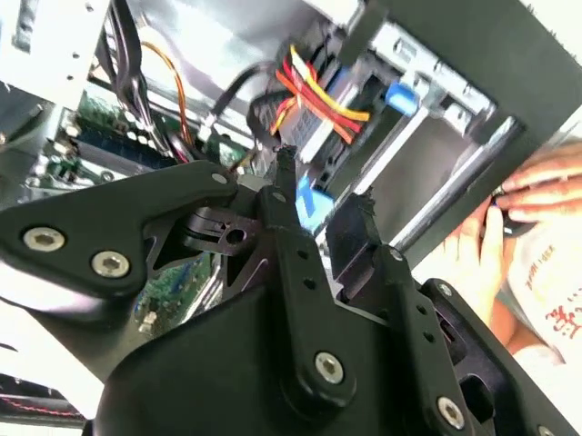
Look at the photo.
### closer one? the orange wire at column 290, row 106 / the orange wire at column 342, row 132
The orange wire at column 342, row 132

